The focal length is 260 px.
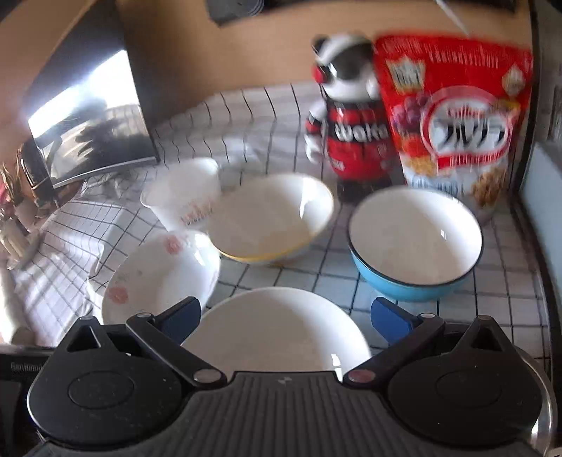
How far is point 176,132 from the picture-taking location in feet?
1.72

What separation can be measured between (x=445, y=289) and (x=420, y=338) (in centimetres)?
14.6

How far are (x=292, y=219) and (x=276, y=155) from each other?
15.5cm

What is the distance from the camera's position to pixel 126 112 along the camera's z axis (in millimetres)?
422

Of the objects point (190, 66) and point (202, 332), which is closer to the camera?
point (202, 332)

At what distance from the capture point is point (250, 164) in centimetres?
45.9

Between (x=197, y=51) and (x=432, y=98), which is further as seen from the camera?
(x=197, y=51)

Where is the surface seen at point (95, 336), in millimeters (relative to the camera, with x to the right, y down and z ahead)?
(-60, 32, 63)

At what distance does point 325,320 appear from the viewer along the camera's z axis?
0.20m

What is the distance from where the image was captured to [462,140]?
24.3cm

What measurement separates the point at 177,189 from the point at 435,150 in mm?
440

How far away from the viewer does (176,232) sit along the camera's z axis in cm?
36.7

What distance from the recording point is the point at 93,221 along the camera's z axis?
0.47 m

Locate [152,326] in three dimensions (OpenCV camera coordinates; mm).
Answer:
(-45, 31, 78)

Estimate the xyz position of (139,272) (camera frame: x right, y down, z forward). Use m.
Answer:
(-0.221, 0.055, 0.353)

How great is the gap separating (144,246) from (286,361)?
0.28 metres

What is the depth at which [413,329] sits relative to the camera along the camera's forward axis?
77mm

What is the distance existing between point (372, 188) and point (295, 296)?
0.749 feet

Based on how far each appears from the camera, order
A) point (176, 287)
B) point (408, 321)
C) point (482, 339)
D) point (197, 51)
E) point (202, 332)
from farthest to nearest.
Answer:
point (197, 51) > point (176, 287) > point (202, 332) > point (408, 321) > point (482, 339)

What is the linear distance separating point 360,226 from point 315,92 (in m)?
0.27

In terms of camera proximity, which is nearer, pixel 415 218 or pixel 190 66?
pixel 415 218

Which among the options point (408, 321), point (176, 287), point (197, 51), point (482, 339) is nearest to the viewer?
point (482, 339)

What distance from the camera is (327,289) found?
0.29 metres
